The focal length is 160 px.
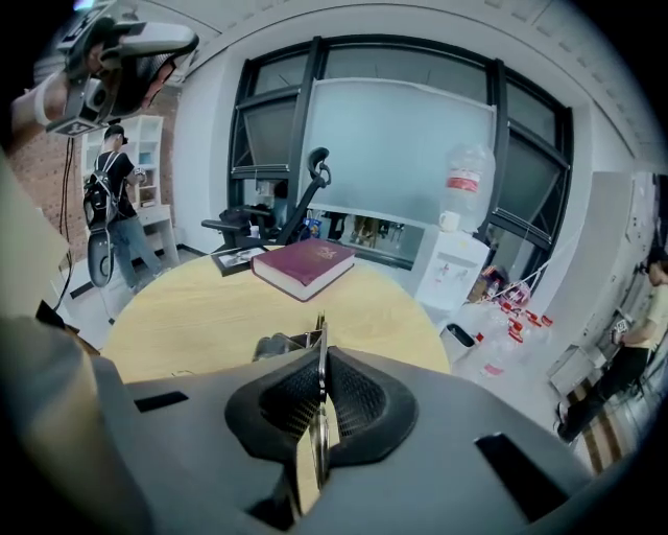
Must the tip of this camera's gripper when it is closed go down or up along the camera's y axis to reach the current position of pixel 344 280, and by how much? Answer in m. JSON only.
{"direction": "up", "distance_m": 0.027}

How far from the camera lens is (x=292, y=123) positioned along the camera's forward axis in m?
1.201

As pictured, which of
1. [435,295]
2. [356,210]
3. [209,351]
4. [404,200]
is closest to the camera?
[209,351]

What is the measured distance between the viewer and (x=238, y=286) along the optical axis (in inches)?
11.23

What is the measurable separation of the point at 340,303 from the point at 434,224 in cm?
130.6

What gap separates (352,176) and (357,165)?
0.325 feet

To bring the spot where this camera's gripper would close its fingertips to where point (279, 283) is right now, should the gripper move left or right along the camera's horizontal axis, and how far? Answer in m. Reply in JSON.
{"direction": "left", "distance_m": 0.093}

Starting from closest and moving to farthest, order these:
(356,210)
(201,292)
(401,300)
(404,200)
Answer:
(201,292), (401,300), (404,200), (356,210)

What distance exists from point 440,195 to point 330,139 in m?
1.049

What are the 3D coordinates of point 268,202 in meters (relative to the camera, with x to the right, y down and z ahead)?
(-0.674, -0.716, 1.547)

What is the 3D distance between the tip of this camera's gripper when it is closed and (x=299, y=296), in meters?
0.171

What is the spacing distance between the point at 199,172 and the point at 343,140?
5.124 feet

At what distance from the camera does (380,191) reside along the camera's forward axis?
1.220 metres

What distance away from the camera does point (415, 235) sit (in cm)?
133.4

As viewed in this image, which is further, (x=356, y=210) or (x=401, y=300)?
(x=356, y=210)

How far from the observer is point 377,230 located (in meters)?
1.418

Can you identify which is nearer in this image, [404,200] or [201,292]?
[201,292]

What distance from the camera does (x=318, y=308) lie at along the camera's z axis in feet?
0.868

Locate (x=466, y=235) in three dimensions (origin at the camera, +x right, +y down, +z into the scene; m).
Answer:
(0.657, -0.165, 0.629)

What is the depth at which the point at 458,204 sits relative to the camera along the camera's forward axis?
24.31 inches

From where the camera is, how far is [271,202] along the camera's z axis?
5.030ft

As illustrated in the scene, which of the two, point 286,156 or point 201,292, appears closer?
point 201,292

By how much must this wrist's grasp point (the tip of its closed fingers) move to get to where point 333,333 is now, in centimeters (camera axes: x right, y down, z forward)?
(0.9, 4.1, 11.4)

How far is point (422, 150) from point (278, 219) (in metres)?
1.486

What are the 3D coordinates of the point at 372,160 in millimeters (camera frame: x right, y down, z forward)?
(331, -898, 1132)

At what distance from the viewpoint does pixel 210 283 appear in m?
0.277

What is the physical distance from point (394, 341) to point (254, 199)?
199.8 centimetres
